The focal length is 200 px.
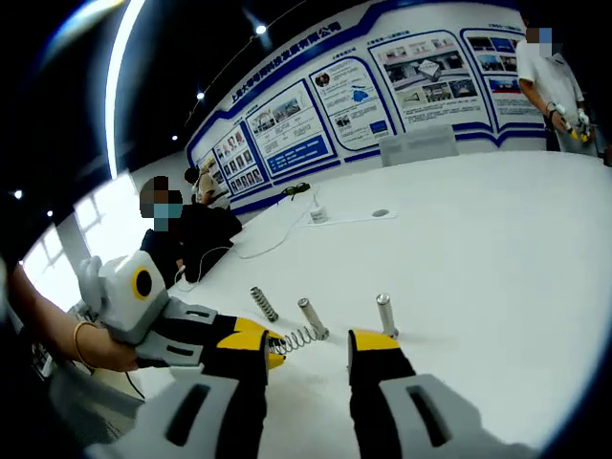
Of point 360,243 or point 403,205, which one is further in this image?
point 403,205

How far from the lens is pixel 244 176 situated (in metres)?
3.298

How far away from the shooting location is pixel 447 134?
0.704m

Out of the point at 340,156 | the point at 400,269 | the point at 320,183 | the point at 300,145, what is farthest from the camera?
the point at 300,145

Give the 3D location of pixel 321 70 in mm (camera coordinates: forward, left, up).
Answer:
(1680, -136, 1856)

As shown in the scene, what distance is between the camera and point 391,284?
244 mm

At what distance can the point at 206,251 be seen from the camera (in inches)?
23.83

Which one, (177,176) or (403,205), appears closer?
(403,205)

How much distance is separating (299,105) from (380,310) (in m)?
2.548

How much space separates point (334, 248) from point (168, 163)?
5045mm

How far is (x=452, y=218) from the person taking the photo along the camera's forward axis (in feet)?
1.013

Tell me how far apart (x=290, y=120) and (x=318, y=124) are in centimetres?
42.2

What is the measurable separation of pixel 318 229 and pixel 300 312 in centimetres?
28.7

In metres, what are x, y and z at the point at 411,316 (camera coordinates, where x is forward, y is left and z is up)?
(0.186, -0.111, -0.087)

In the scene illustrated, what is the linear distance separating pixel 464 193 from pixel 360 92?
75.06 inches

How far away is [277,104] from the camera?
7.257ft

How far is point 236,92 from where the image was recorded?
2.378 meters

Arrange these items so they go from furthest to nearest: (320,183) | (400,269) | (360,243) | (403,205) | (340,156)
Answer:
1. (340,156)
2. (320,183)
3. (403,205)
4. (360,243)
5. (400,269)

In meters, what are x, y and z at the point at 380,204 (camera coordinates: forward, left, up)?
(0.513, -0.189, 0.086)

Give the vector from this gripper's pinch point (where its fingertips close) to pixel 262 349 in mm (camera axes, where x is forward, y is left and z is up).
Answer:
(-46, 25, 10)

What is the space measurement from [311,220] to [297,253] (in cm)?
19.3

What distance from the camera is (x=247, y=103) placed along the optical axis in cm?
242.2

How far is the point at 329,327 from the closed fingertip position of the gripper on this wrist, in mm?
109

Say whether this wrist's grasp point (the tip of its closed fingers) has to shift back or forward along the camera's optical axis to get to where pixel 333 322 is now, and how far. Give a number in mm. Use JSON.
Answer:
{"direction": "forward", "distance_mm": 102}

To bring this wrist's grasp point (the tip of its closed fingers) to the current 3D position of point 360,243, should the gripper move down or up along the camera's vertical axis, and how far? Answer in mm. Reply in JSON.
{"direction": "up", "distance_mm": 48}

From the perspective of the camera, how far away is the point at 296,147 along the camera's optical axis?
2.464 metres

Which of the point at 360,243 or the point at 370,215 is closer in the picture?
the point at 360,243
